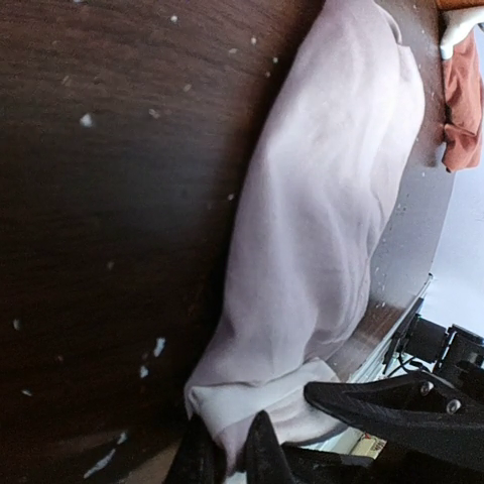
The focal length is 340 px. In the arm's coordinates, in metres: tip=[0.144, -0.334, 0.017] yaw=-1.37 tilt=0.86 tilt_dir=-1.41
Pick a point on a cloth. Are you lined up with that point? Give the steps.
Cloth: at (342, 126)
Where the gripper would land if lowered straight down: (205, 407)
Error right in the image ≈ 0.049 m
Error up in the image ≈ 0.081 m
Image right, in the arm's axes = (cos(yaw), sin(yaw)) = (cos(-1.37), sin(-1.37)) = (0.199, -0.980)
Image up, in the arm's axes = (-sin(yaw), cos(yaw)) = (0.980, 0.199)
Move = error right · image right + error up · image up = 0.049 · (0.199, -0.980) + 0.081 · (0.980, 0.199) = (0.089, -0.032) m
New position = tip + move = (0.144, -0.334) + (0.089, -0.032) = (0.233, -0.366) m
Length of the move = √(0.089² + (-0.032)²) = 0.095 m
Lined up (within 0.02 m)? 0.095 ≥ 0.02, so no
